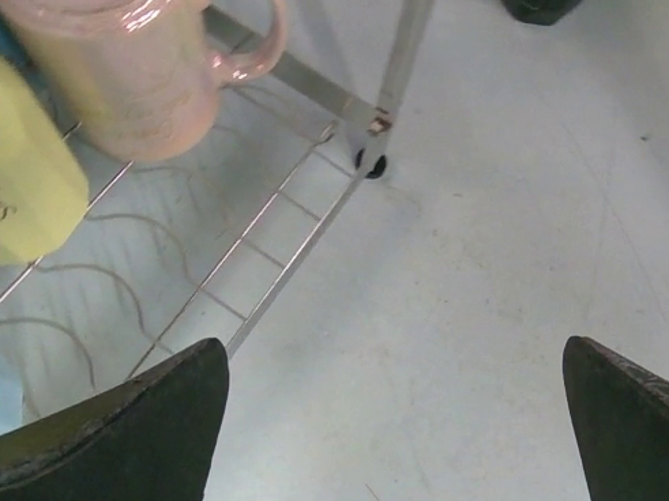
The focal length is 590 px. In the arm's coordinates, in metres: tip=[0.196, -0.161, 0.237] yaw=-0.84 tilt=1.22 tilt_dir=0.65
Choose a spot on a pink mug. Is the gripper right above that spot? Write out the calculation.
Pink mug: at (100, 8)
Spot straight below the gripper: (313, 432)
Offset right in the picture ≈ -0.109 m
Offset up in the picture ≈ 0.158 m
Picture right, in the arm's axes = (cos(yaw), sin(yaw)) = (cos(-0.84), sin(-0.84)) = (0.667, -0.745)
Picture up, in the arm's axes = (-sin(yaw), cos(yaw)) = (0.745, 0.667)
Move = offset right × picture right + offset up × picture up = -0.109 × (0.667, -0.745) + 0.158 × (0.745, 0.667) = (0.045, 0.187) m
Target = tip + move = (0.196, -0.161) + (0.045, 0.187) = (0.241, 0.026) m
Length of the move = √(0.045² + 0.187²) = 0.192 m
Lined up (within 0.02 m)? 0.192 ≥ 0.02, so no
